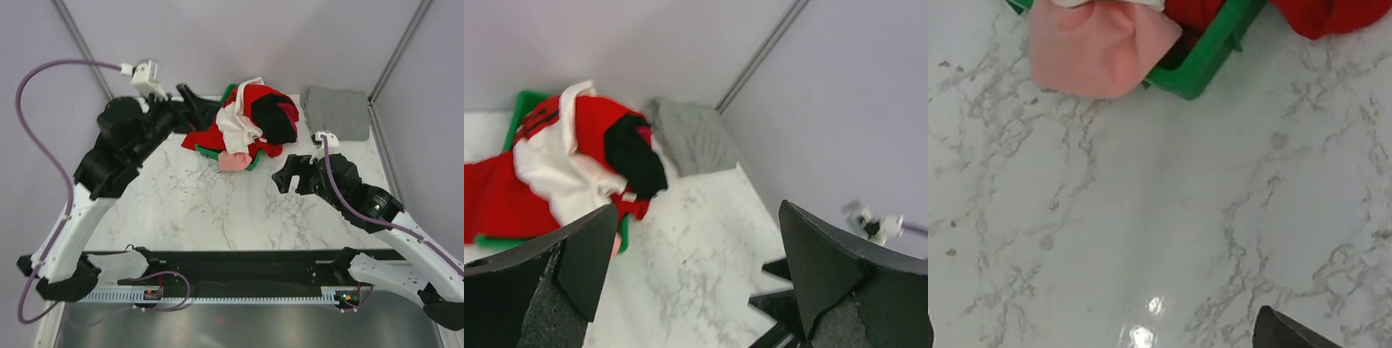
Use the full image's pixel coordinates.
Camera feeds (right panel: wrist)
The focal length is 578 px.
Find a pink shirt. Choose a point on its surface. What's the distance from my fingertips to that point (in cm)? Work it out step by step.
Where the fingertips would meet: pixel (1090, 328), depth: about 14.9 cm
Pink shirt: pixel (1101, 38), depth: about 38.6 cm
Forward = object depth - fingertip depth = 38.6 - 14.9 = 23.7 cm
Right of the fingertips: about 0.4 cm
Down from the fingertips: about -16.1 cm
Straight-line distance = sqrt(forward^2 + right^2 + down^2) = sqrt(23.7^2 + 0.4^2 + (-16.1)^2) = 28.7 cm
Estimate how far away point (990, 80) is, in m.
0.519
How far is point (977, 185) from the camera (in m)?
0.504
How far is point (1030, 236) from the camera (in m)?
0.474
